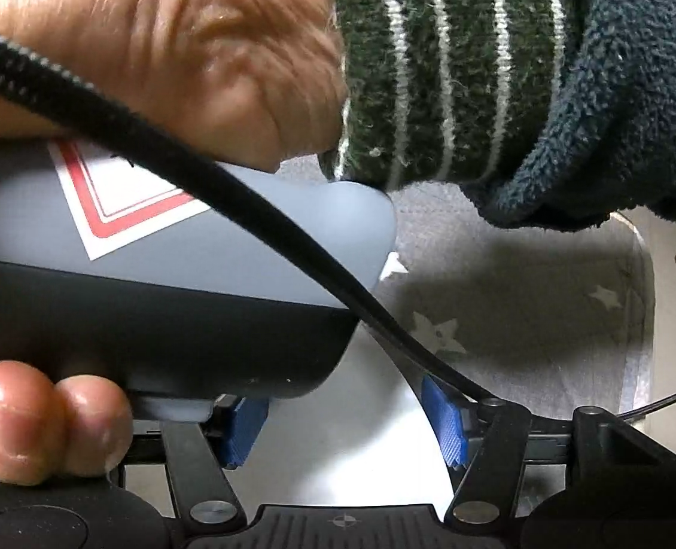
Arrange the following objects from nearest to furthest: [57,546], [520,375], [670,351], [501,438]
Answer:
[57,546] → [501,438] → [520,375] → [670,351]

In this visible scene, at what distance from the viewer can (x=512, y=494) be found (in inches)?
2.45

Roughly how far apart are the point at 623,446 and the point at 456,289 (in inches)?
5.02

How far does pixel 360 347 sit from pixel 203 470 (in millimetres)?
105

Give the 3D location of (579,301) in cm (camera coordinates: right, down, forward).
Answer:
(11.9, 1.3, 19.9)

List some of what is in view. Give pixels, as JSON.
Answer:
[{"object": "white bowl", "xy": [347, 440]}, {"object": "black cable", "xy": [228, 195]}]

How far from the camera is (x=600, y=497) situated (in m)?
0.05

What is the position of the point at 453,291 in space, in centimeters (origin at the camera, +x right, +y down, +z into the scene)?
(5.2, 0.8, 19.6)

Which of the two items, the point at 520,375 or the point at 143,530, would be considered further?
the point at 520,375

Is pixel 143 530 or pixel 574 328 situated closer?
pixel 143 530

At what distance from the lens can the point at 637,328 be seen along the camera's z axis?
0.630ft

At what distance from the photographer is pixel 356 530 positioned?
5.6cm

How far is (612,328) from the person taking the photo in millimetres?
189

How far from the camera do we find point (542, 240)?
0.763ft

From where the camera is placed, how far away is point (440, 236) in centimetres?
22.4

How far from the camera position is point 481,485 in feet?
0.22

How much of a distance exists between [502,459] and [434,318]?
111 mm

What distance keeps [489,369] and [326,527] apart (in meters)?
0.13
